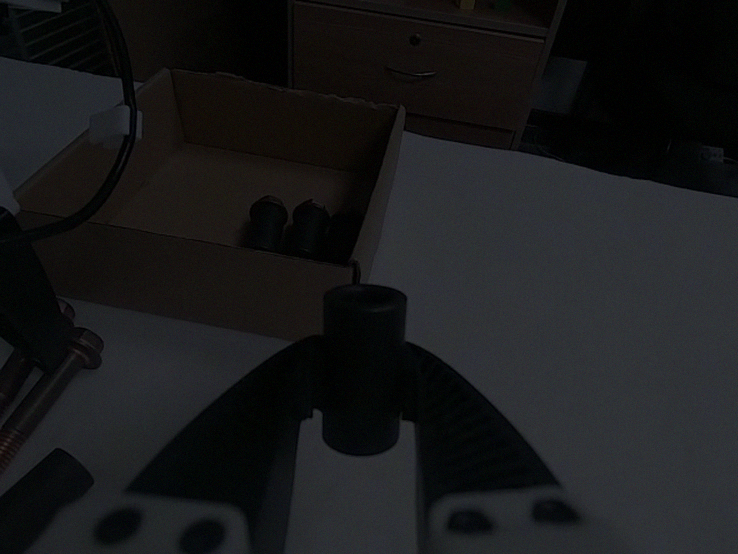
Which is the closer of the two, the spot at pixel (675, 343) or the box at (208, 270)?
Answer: The box at (208, 270)
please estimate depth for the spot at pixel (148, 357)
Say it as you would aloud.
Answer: Twenty-four centimetres
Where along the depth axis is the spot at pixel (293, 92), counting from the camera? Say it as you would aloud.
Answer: Thirty-three centimetres
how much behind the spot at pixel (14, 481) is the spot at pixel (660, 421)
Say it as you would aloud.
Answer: Five centimetres
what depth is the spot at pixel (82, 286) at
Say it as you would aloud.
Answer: Twenty-five centimetres
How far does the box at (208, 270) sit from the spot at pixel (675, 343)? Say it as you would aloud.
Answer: Twenty-four centimetres
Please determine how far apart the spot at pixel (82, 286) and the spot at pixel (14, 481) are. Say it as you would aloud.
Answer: Nine centimetres
